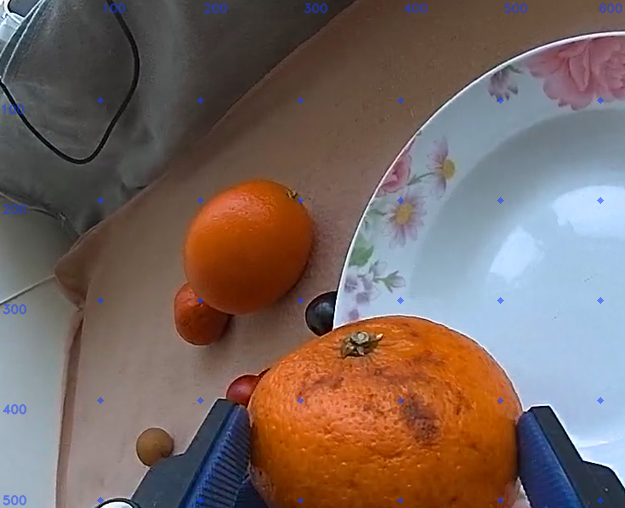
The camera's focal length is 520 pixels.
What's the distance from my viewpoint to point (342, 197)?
28.5 centimeters
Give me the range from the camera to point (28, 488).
46.6 centimeters
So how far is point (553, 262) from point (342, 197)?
13.7 centimeters
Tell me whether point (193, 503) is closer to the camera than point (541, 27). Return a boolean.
True
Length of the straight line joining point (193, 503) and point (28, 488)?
52.4 centimeters
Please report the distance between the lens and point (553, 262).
17.0 centimeters
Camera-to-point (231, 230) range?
25.9 centimeters
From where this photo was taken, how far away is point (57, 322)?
56.6 centimeters
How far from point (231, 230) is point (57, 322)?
41.4 centimeters
